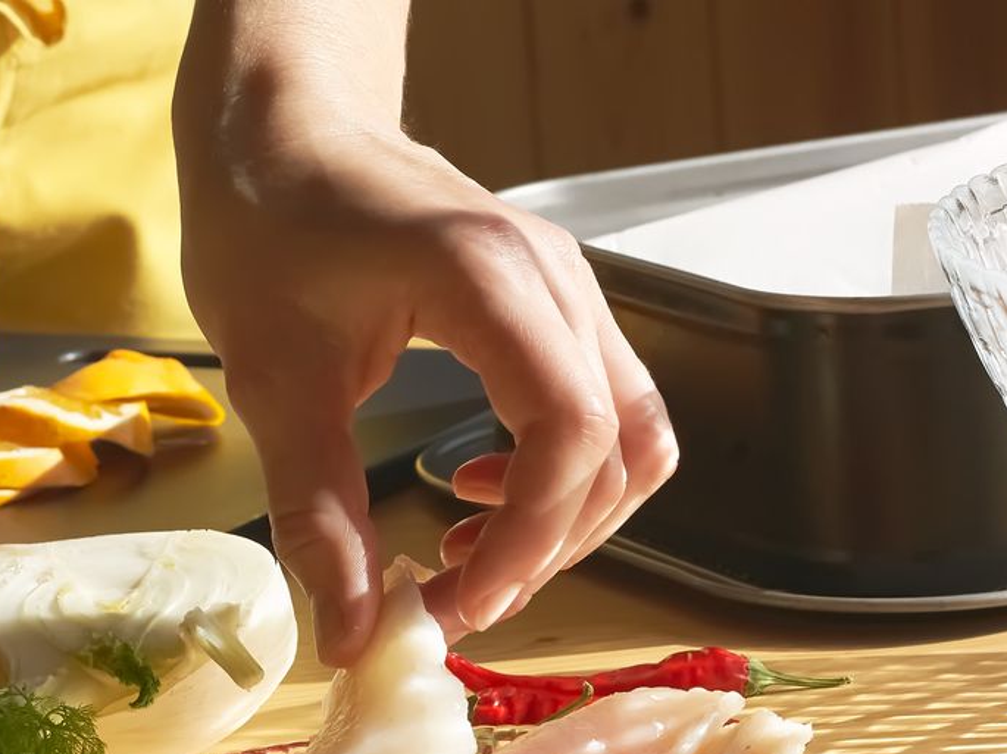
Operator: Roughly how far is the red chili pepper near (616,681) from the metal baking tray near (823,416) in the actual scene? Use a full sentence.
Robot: The distance from the red chili pepper near (616,681) to the metal baking tray near (823,416) is 9.3cm.
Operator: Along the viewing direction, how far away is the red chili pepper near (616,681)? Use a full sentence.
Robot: The red chili pepper near (616,681) has a depth from the camera of 79.7cm.
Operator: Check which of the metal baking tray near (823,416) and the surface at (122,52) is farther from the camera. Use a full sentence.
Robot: Of the metal baking tray near (823,416) and the surface at (122,52), the one farther from the camera is the surface at (122,52).
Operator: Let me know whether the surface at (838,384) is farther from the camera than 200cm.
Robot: No.
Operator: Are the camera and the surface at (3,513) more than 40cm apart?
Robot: Yes.
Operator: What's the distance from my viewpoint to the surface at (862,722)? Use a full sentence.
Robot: The estimated depth of the surface at (862,722) from the camera is 76.8cm.
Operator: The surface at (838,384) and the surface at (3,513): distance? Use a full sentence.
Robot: As the crow flies, the surface at (838,384) to the surface at (3,513) is 30.2cm.
